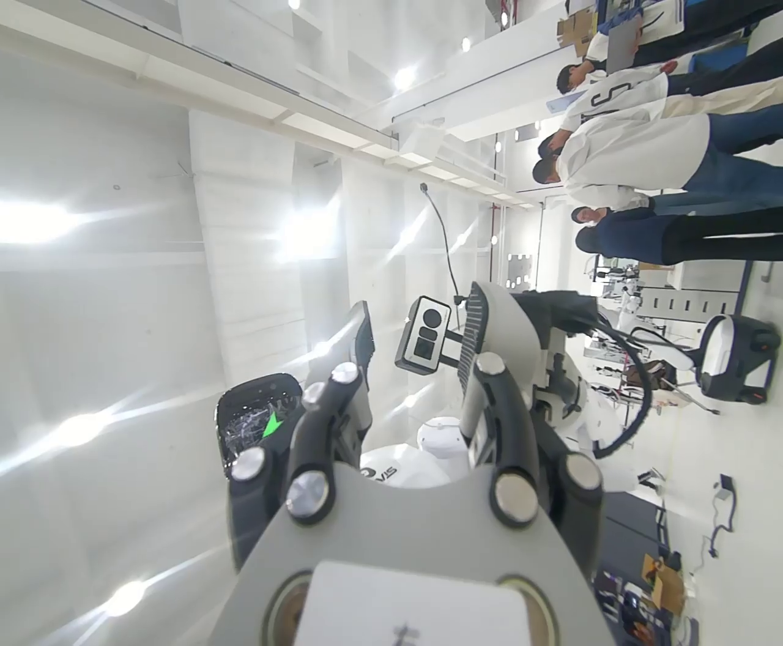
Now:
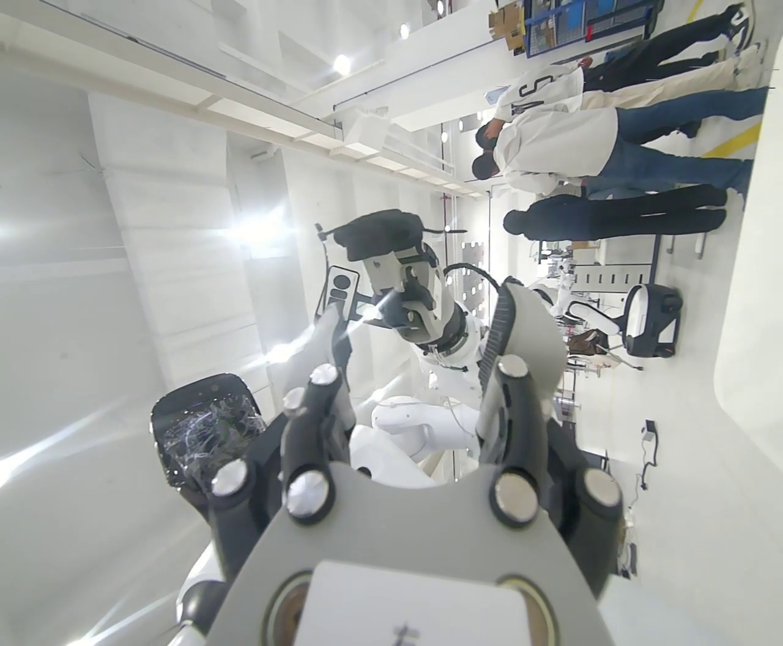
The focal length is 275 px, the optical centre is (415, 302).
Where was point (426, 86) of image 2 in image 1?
[484, 97]
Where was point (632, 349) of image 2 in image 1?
[709, 389]
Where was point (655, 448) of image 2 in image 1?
[732, 509]
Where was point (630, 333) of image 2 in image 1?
[707, 370]
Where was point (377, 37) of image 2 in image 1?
[439, 51]
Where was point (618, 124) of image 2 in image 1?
[710, 132]
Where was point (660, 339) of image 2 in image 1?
[748, 381]
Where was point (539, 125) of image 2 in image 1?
[613, 135]
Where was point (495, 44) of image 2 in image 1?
[562, 52]
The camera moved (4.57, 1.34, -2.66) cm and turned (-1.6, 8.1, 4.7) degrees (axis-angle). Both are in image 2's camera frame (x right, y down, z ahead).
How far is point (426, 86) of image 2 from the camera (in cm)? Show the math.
In image 1: (484, 97)
Lens distortion: small
With the camera's turn undone = (484, 97) rotated by (1.6, -8.1, -4.7) degrees = (428, 86)
Shift in x = 428 - 426 = 2 px, too small to triangulate
Estimated depth: about 477.6 cm
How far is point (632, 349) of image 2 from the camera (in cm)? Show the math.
In image 1: (709, 389)
Lens distortion: small
With the camera's turn undone = (709, 389) rotated by (1.6, -8.1, -4.7) degrees = (639, 351)
Shift in x = 639 - 632 = 7 px, too small to triangulate
Estimated depth: about 260.7 cm
